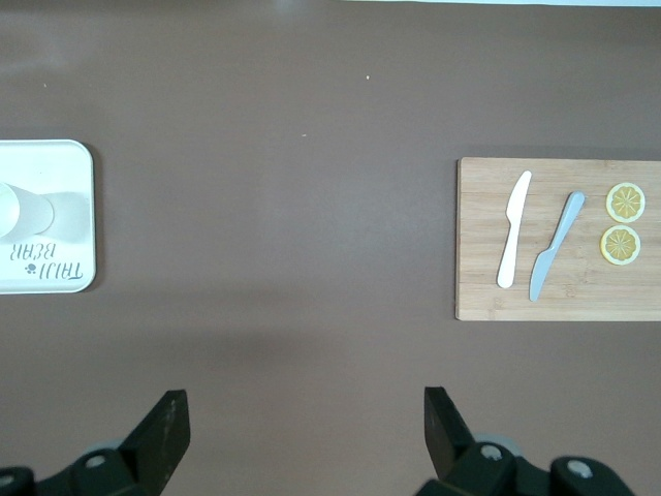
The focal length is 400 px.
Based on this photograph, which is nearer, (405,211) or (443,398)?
(443,398)

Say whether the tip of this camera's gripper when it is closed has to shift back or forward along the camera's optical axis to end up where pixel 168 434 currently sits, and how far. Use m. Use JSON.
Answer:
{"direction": "back", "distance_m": 0.033}

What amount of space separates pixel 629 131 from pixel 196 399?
76.2cm

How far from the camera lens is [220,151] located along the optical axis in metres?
0.584

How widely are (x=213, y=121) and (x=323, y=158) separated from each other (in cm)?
17.0

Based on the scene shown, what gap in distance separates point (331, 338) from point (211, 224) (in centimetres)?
24.3

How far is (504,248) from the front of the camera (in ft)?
1.912

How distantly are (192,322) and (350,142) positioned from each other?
1.159 ft

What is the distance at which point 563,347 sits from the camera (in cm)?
60.1

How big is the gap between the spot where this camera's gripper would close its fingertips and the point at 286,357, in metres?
0.442

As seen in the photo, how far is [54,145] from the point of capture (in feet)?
1.881

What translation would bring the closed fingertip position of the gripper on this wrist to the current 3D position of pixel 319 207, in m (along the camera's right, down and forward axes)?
(-0.009, -0.122, 0.425)

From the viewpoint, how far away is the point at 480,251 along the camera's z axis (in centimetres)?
58.3

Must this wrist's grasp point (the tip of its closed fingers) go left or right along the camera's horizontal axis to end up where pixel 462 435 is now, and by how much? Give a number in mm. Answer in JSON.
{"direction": "right", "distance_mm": 48}

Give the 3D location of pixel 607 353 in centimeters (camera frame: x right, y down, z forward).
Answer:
(41.8, 15.9, 60.2)

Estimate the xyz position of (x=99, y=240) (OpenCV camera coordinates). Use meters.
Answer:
(-0.342, -0.014, 0.581)

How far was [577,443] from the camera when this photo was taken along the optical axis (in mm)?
604

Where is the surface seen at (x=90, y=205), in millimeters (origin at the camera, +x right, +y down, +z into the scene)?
(-353, -65, 576)

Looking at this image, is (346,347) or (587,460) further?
(346,347)

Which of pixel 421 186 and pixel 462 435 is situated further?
pixel 421 186

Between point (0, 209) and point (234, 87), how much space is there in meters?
0.344

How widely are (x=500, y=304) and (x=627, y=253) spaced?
8.04 inches

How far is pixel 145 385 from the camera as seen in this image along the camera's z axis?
0.586 metres

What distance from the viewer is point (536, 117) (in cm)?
59.4

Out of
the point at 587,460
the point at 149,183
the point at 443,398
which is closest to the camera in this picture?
the point at 587,460

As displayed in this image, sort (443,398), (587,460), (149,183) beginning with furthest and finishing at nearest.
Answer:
(149,183) > (443,398) > (587,460)

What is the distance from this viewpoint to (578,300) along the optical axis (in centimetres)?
58.7
